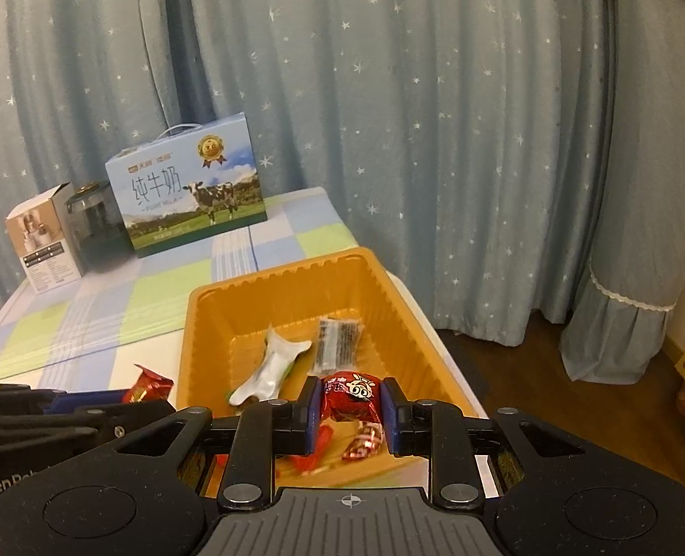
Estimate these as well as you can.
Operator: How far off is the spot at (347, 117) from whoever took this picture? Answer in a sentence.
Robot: From the viewpoint of this photo, the spot at (347, 117) is 84.2 cm away.
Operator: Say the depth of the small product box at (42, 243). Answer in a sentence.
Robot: Looking through the camera, the small product box at (42, 243) is about 57.1 cm away.
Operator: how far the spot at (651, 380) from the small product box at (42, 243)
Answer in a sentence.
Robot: Measured in 3D, the distance from the spot at (651, 380) to the small product box at (42, 243) is 197.4 cm.
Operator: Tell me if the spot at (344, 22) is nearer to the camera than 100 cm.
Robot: Yes
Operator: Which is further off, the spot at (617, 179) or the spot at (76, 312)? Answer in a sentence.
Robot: Seen from the camera, of the spot at (617, 179) and the spot at (76, 312) the further one is the spot at (617, 179).
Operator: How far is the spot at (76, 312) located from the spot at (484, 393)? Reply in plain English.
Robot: Straight-line distance, the spot at (76, 312) to the spot at (484, 393): 121.9 cm.
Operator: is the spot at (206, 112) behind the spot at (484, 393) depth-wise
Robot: No
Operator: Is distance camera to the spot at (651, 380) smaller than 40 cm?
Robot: No
